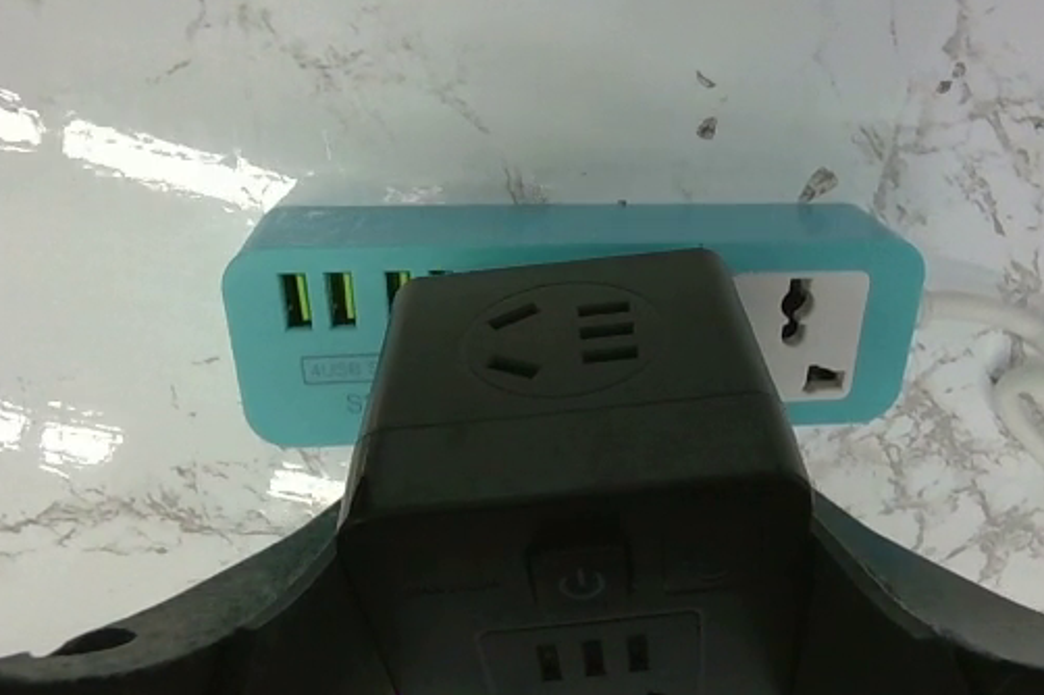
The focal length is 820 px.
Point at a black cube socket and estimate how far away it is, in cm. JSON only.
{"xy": [577, 517], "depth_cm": 9.7}
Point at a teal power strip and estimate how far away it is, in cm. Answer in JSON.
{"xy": [315, 277], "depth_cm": 17.2}
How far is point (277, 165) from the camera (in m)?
0.189
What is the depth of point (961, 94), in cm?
20.4
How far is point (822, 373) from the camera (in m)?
0.203
